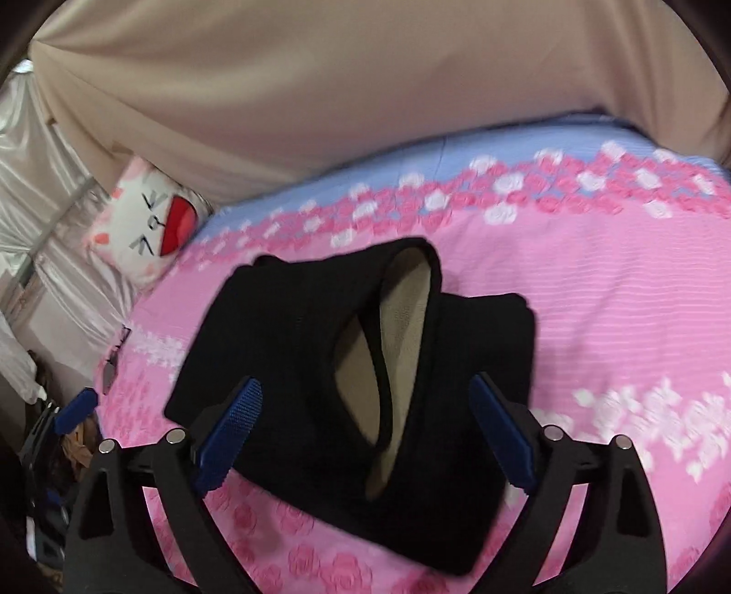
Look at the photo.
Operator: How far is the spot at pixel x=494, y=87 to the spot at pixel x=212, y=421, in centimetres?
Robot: 39.5 centimetres
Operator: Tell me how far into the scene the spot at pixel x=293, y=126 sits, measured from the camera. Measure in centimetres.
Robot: 36.0 centimetres
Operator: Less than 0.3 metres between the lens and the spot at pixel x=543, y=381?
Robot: yes
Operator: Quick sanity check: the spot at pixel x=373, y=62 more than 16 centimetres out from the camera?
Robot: yes
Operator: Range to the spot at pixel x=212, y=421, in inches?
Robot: 2.9 inches
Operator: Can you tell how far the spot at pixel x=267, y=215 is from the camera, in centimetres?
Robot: 54.1 centimetres
